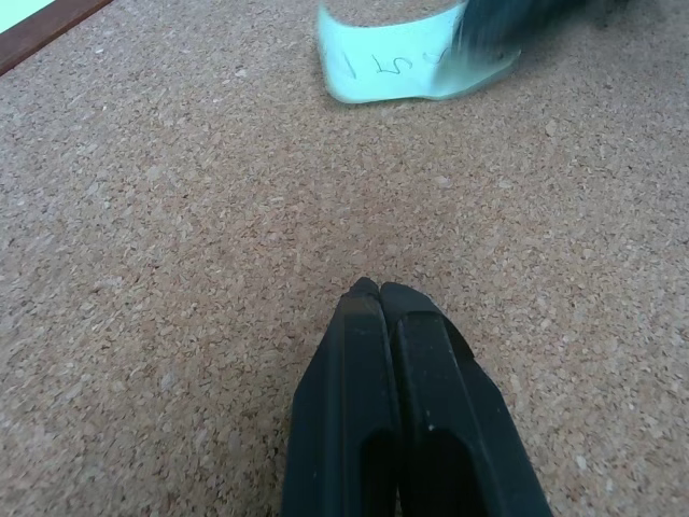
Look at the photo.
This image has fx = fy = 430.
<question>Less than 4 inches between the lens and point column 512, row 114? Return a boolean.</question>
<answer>false</answer>
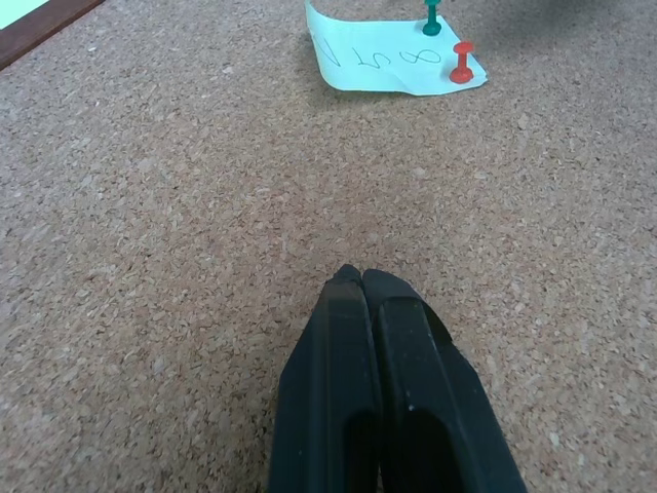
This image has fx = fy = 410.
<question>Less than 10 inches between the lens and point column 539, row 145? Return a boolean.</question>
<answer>true</answer>
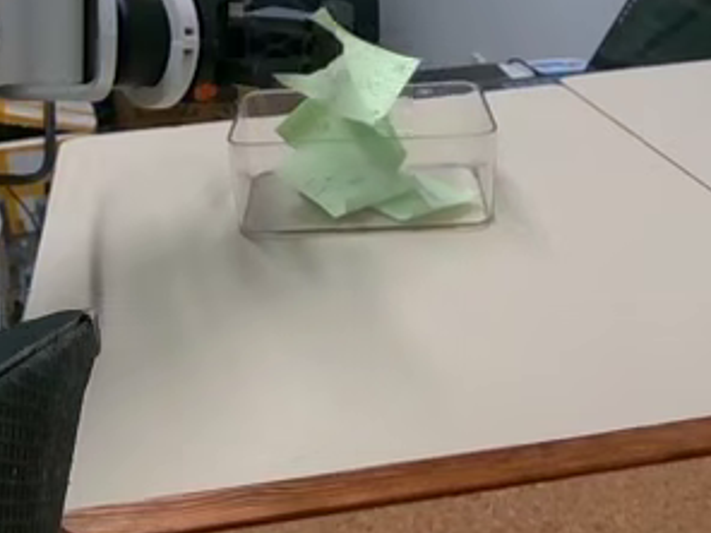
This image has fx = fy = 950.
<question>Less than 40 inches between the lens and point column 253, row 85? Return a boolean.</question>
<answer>true</answer>
